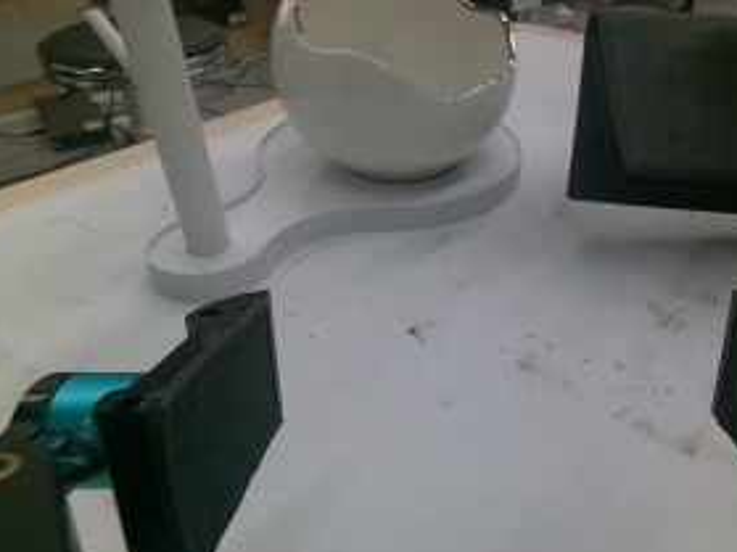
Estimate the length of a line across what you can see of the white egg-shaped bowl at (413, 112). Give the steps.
True size: about 12.2 cm
Edges: (278, 89), (511, 89)
Size in the image = 511 - 278 = 233 px
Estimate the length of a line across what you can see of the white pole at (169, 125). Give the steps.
True size: about 2.0 cm
Edges: (151, 131), (199, 117)
Size in the image = sqrt((199 - 151)^2 + (131 - 117)^2) = 50 px
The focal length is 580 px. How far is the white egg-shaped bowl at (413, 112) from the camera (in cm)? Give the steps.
Depth = focal length * true size / size in the image = 580 * 12.2 / 233 = 30.4 cm
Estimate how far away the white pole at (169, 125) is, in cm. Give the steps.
Depth = focal length * true size / size in the image = 580 * 2.0 / 50 = 23.2 cm
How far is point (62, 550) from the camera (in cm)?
4.9
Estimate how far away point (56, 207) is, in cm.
33.0
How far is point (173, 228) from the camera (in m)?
0.291
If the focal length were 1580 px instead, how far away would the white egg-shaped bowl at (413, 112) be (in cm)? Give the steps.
Depth = focal length * true size / size in the image = 1580 * 12.2 / 233 = 82.7 cm
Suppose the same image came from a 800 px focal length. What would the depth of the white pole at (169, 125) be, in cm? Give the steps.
Depth = focal length * true size / size in the image = 800 * 2.0 / 50 = 32.0 cm
